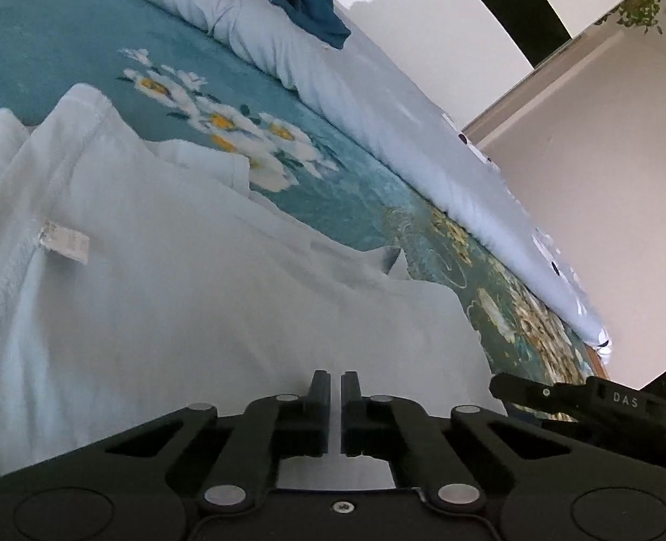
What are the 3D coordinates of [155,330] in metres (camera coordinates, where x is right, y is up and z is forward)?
(-0.066, -0.022, 0.137)

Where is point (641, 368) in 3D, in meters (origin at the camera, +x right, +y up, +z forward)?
(1.613, -0.500, 1.583)

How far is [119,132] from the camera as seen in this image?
169 millimetres

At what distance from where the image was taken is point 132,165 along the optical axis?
0.553ft

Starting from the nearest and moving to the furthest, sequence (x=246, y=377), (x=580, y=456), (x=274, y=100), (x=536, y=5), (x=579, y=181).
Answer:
(x=580, y=456), (x=246, y=377), (x=274, y=100), (x=536, y=5), (x=579, y=181)

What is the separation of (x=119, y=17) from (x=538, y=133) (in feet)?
11.030

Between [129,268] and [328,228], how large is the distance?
18.5 cm

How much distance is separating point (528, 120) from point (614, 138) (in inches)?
37.06

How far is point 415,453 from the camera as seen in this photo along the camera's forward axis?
72 mm

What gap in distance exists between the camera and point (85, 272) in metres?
0.121

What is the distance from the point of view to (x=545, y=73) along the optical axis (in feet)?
9.665

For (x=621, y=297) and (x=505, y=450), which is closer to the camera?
(x=505, y=450)

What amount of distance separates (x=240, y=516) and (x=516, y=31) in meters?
2.071

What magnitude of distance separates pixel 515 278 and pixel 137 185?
68.5 centimetres

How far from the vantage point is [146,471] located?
0.061m

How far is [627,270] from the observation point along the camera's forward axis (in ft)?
6.136

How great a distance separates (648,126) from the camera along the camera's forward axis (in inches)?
79.44

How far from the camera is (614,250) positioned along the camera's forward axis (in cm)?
199.0

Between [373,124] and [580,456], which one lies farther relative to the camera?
[373,124]

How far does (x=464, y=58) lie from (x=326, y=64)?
1.525 metres

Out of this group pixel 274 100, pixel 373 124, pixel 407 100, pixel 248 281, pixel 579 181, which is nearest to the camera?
pixel 248 281

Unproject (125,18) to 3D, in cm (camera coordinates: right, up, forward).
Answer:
(-20.0, 24.1, 28.7)

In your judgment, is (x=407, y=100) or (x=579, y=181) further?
(x=579, y=181)
